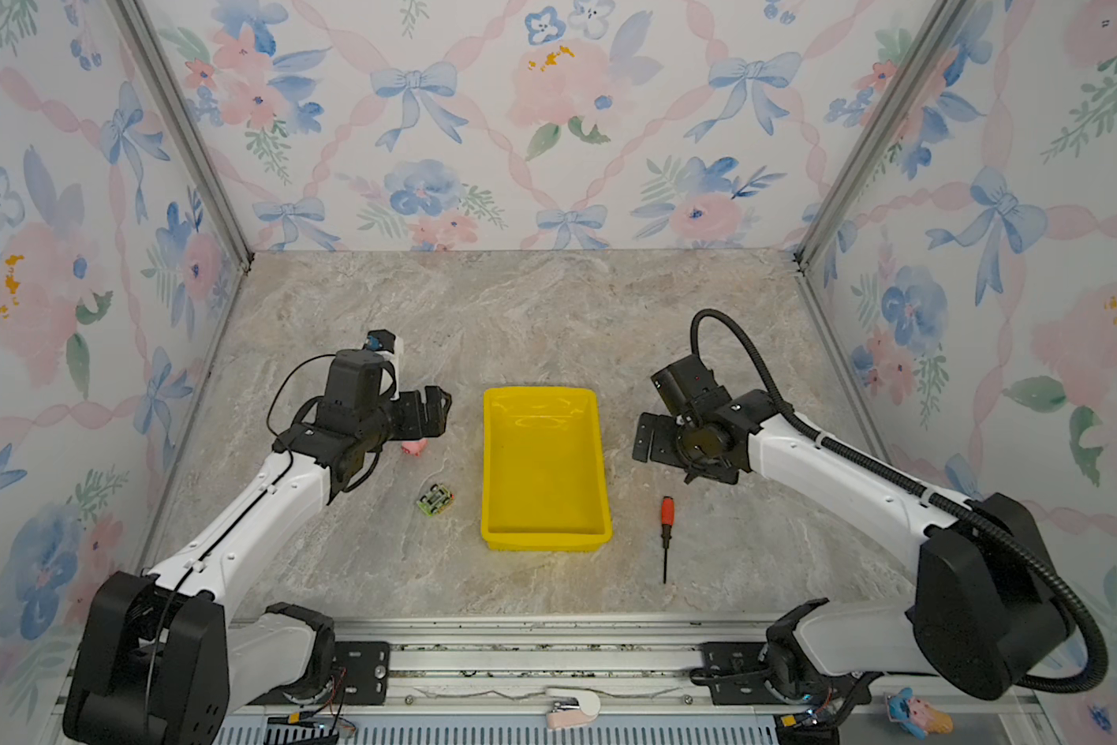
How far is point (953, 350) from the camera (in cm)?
89.3
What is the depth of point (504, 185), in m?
1.128
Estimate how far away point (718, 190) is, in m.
1.143
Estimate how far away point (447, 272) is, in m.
1.197
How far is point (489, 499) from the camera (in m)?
0.836
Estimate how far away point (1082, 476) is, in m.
0.673
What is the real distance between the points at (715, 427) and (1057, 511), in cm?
46.5
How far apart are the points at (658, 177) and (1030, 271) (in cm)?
56.2
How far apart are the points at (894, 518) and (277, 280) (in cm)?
107.6
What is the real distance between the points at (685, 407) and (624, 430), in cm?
30.2
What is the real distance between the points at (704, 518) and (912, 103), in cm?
74.6
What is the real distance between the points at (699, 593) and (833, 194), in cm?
77.5
